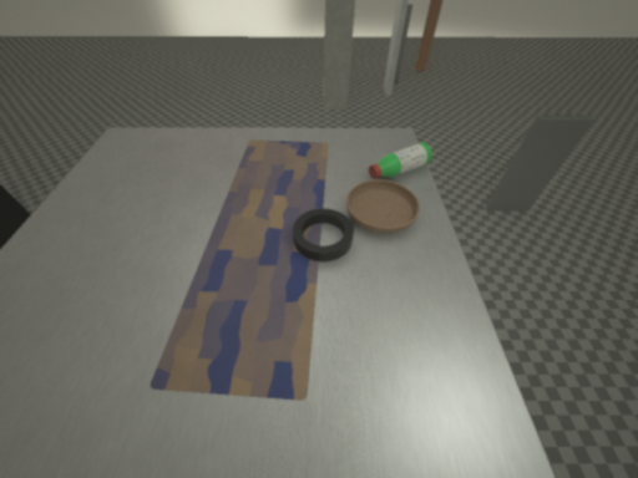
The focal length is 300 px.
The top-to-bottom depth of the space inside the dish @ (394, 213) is 0.7 inches.
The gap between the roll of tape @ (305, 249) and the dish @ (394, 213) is 0.5 inches.
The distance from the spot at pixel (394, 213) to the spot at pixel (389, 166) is 4.5 inches.
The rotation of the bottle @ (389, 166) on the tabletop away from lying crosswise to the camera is 30 degrees.
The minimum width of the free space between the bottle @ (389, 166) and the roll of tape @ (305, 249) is 5.4 inches.
